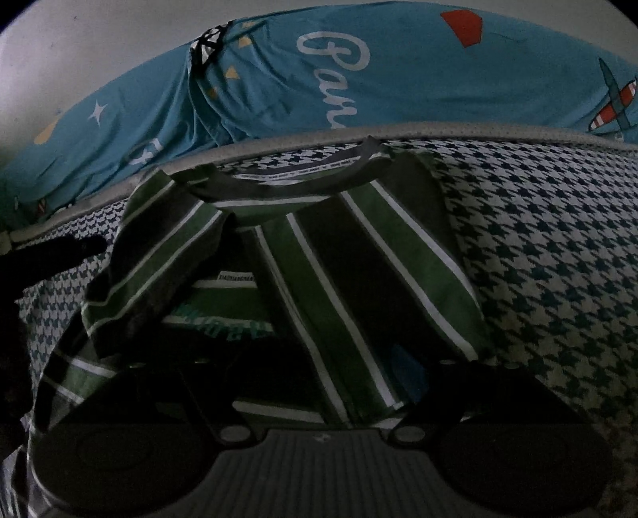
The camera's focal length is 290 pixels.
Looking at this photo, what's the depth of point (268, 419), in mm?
Maybe 150 mm.

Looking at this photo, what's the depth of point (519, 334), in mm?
Maybe 154 mm.

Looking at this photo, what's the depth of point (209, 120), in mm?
Maybe 317 mm.

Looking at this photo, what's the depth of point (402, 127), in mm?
Maybe 306 mm.

